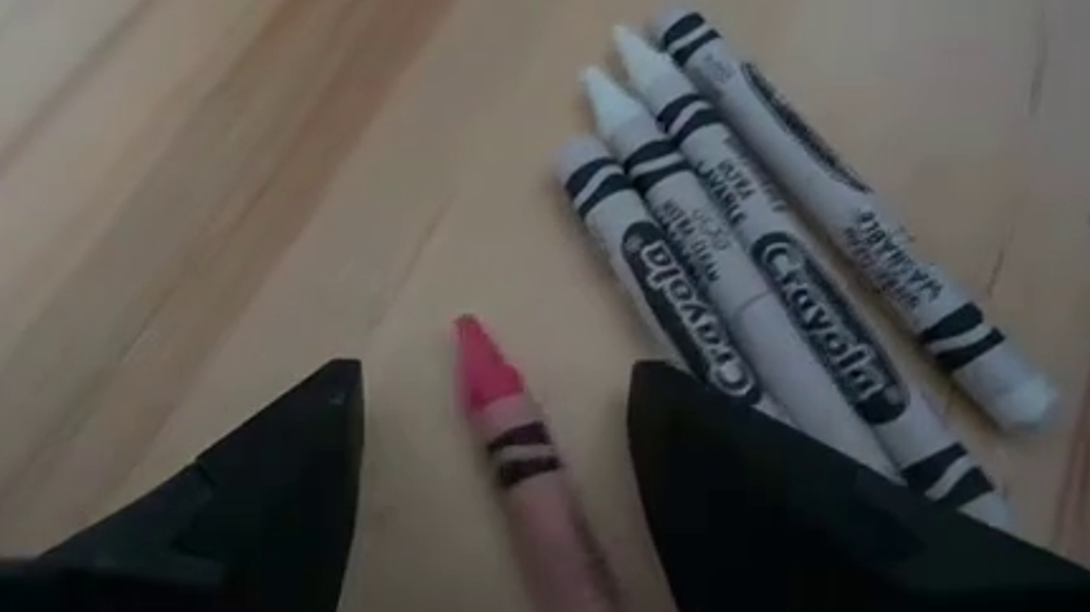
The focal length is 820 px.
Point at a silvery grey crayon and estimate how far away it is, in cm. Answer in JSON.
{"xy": [964, 342], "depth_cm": 10.8}
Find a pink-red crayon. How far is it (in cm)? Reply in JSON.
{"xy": [565, 572], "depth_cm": 9.9}
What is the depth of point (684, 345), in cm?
10.8
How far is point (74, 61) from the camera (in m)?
0.141
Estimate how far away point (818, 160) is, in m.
0.121
